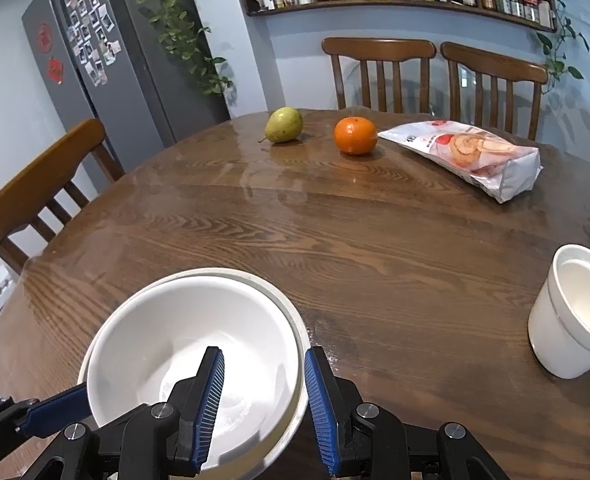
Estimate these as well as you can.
Q: What's the z-distance of the spot at (x=137, y=225) from the camera (millimetres)?
A: 354 millimetres
Q: From the camera, how far is the spot at (x=199, y=91) (millimetres)?
A: 1218 millimetres
Q: how far away is the spot at (x=424, y=53) from the camera in this shot
[millimetres]
A: 840 millimetres
Q: Is the spot at (x=461, y=280) more remote from the camera than the spot at (x=470, y=475)? Write 1 for yes and 0 for no.
A: 1
Q: What is the depth value of the spot at (x=241, y=386) (millimetres)?
A: 134 millimetres
Q: Less than 450 millimetres from the camera: is that where the spot at (x=438, y=276) is? Write 1 for yes and 0 for no.
A: 1
